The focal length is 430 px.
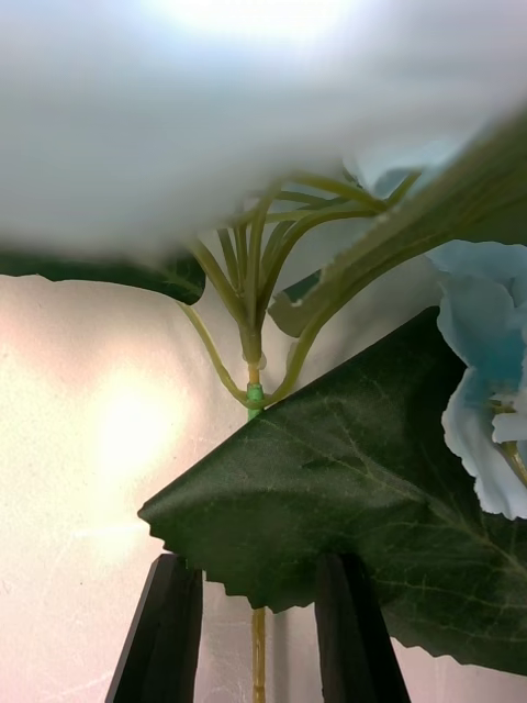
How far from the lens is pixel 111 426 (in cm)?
11.5

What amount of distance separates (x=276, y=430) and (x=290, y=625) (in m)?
0.05

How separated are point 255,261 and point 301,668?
0.338ft

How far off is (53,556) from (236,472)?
0.06 metres

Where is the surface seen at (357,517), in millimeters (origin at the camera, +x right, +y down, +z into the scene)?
(21, 36, 94)

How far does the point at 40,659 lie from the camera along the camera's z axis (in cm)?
11.6

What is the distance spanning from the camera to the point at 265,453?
0.10m

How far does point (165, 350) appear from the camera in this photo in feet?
0.37

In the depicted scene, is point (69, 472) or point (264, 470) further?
point (69, 472)

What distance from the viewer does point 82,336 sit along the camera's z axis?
11.7 centimetres

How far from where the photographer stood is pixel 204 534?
9.7 centimetres

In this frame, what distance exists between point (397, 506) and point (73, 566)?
0.287 ft

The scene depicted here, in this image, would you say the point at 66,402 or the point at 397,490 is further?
the point at 66,402

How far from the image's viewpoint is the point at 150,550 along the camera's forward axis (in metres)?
0.11

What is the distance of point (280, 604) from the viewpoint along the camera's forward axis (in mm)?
99

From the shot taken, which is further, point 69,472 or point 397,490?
point 69,472

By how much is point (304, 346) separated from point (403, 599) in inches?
2.41

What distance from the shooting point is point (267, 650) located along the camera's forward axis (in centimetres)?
10.8

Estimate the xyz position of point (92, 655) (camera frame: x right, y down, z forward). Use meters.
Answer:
(-0.045, 0.082, 0.115)

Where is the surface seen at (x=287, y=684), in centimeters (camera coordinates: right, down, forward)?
(0.7, 8.5, 10.8)

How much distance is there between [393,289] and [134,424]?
0.08 metres
